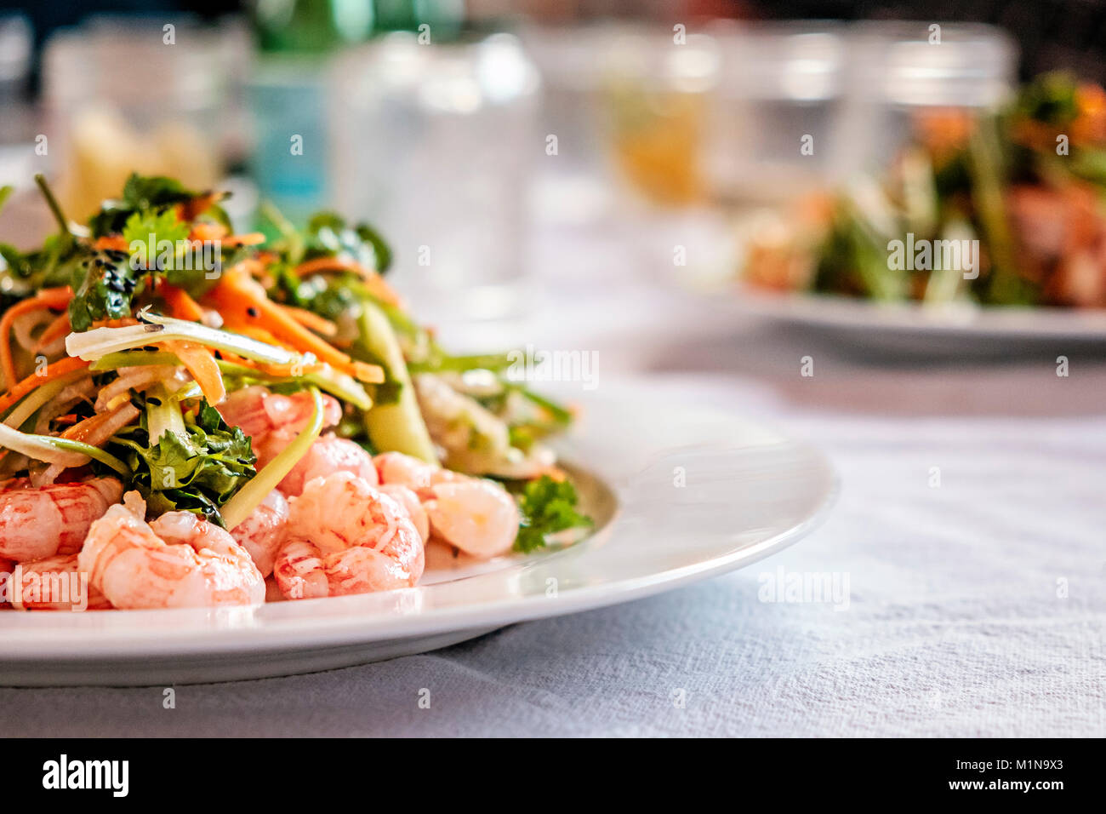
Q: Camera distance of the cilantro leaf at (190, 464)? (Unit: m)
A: 0.403 m.
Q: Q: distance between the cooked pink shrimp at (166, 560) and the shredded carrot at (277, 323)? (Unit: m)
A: 0.095 m.
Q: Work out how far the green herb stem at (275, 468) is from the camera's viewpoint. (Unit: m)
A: 0.417 m.
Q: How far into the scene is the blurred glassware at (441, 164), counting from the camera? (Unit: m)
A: 0.847 m.
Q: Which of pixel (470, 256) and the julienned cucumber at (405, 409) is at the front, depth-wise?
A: The julienned cucumber at (405, 409).
